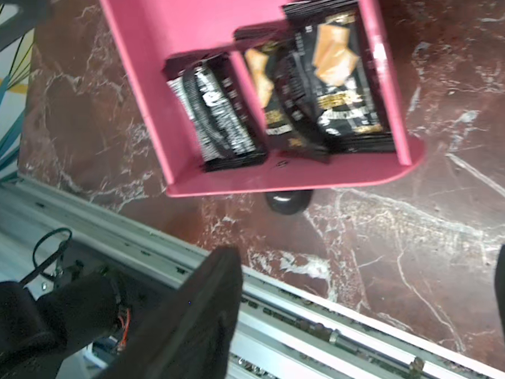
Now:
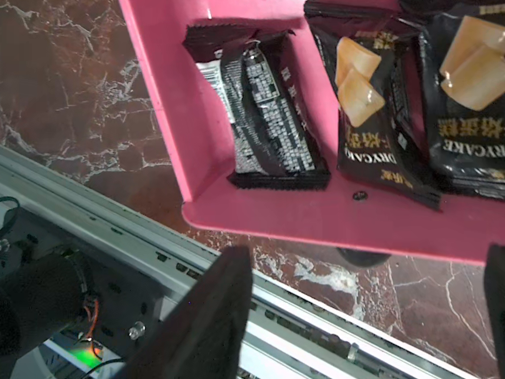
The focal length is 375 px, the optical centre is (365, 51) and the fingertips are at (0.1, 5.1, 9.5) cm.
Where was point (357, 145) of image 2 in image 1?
[269, 122]
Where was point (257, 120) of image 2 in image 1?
[209, 116]
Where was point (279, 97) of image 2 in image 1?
[222, 98]
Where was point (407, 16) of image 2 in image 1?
[291, 30]
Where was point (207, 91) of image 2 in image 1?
[183, 105]
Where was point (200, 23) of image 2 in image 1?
[174, 56]
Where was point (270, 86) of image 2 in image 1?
[215, 90]
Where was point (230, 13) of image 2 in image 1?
[193, 47]
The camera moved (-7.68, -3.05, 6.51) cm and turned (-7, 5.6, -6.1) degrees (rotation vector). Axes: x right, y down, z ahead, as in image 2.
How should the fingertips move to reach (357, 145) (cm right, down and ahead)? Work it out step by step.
Match in image 1: (269, 122)
Lens distortion: small
Corrected for the turn = (269, 122) rotated by (7, -5.6, 6.1) degrees = (226, 64)
Parallax in x = 226 - 357 = -131 px
Pixels from centre = 226 - 365 = -139 px
Depth = (focal length * move right - pixels from centre * move ahead) / parallax = (375 * (-7.68) - (-139) * 6.51) / (-131) = (-2880 - (-904.89)) / (-131) = -1975.11 / (-131) = 15.1 cm
Right of the camera ~ -0.3 cm
Down from the camera ~ 3.5 cm
From the fingertips = (right, down, depth) - fingertips = (-0.3, 3.5, 15.1) - (0.1, 5.1, 9.5) = (-0.4, -1.6, 5.6) cm
Between the fingers? no
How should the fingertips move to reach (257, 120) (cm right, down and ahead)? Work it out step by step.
Match in image 1: (209, 116)
Lens distortion: small
Corrected for the turn = (209, 116) rotated by (7, -5.6, 6.1) degrees = (162, 52)
Parallax in x = 162 - 257 = -95 px
Pixels from centre = 162 - 365 = -203 px
Depth = (focal length * move right - pixels from centre * move ahead) / parallax = (375 * (-7.68) - (-203) * 6.51) / (-95) = (-2880 - (-1321.53)) / (-95) = -1558.47 / (-95) = 16.4 cm
Right of the camera ~ -4.7 cm
Down from the camera ~ 2.8 cm
From the fingertips = (right, down, depth) - fingertips = (-4.7, 2.8, 16.4) - (0.1, 5.1, 9.5) = (-4.8, -2.3, 6.9) cm
Between the fingers? no
